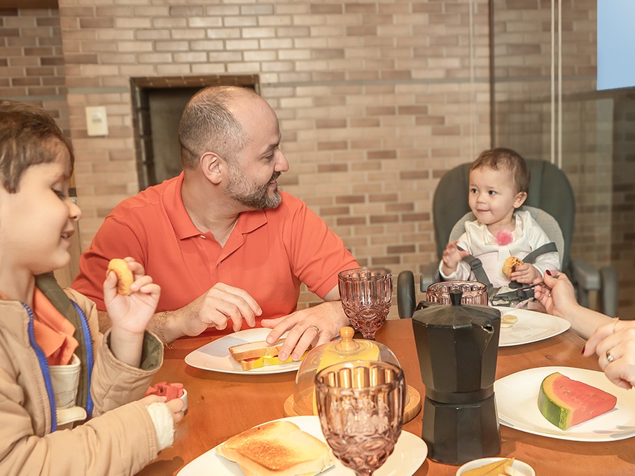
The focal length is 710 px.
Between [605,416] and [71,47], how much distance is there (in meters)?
4.14

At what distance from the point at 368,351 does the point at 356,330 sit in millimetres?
618

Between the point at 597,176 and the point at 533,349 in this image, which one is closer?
the point at 533,349

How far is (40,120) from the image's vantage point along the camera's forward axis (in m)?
1.25

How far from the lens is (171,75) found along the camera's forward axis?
4.56 m

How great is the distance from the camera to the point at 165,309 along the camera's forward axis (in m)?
2.27

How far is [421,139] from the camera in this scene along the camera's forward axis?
4.62m

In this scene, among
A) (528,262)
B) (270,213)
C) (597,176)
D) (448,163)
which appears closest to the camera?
(270,213)

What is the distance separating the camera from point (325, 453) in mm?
1069

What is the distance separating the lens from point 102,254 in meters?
2.25

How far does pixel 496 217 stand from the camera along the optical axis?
10.3ft

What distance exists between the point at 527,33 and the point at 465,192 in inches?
52.6

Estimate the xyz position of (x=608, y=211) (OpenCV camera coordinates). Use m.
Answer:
(1.56, -0.14, 3.69)

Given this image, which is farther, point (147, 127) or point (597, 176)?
point (147, 127)

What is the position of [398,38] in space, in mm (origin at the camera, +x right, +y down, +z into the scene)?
(518, -1264, 4494)

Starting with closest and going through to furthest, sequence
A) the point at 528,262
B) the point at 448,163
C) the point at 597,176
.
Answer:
1. the point at 528,262
2. the point at 597,176
3. the point at 448,163

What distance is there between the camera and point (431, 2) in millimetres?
4457

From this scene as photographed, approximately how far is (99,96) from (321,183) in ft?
4.77

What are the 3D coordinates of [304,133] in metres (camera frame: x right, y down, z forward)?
(-0.08, -0.67, 4.60)

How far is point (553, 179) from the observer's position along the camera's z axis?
3157mm

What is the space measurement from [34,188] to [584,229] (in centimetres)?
336

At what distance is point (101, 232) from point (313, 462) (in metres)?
1.44

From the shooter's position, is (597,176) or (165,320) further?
(597,176)
